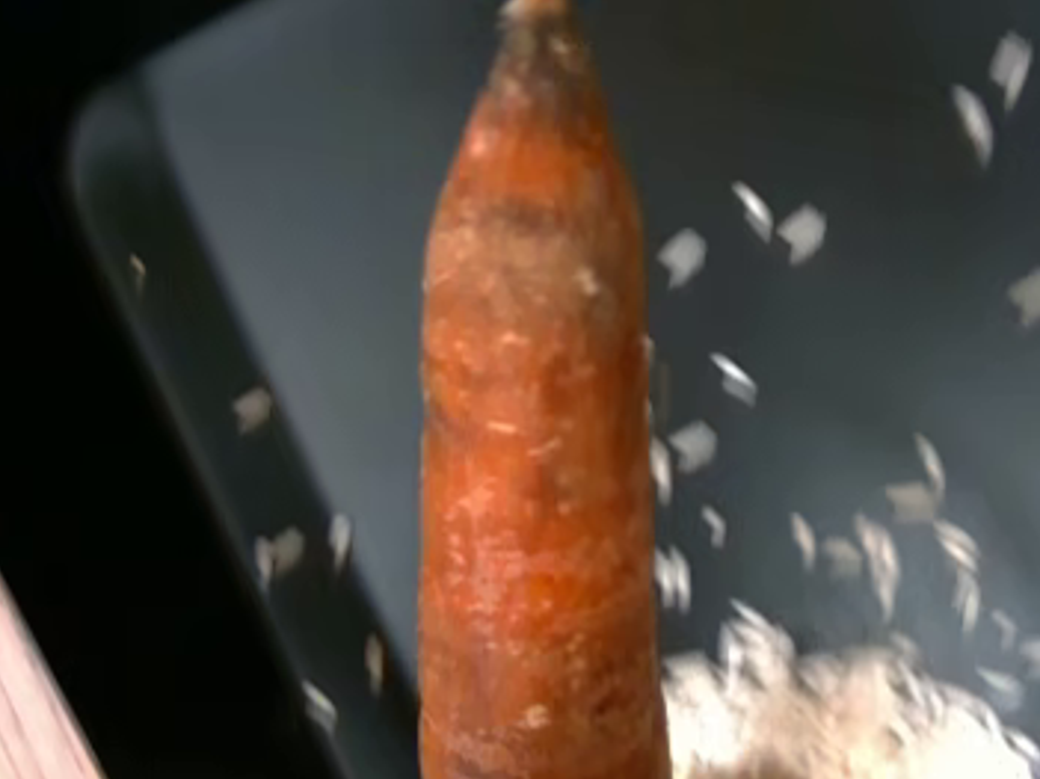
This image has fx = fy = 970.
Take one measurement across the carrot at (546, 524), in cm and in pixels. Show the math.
True span ≈ 2.0 cm
Opposite edges: (422, 531), (650, 520)
Span in pixels = √((650 - 422)² + (531 - 520)²) = 228 px
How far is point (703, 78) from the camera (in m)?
0.139
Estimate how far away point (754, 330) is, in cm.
14.5
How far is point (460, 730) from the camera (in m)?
0.081
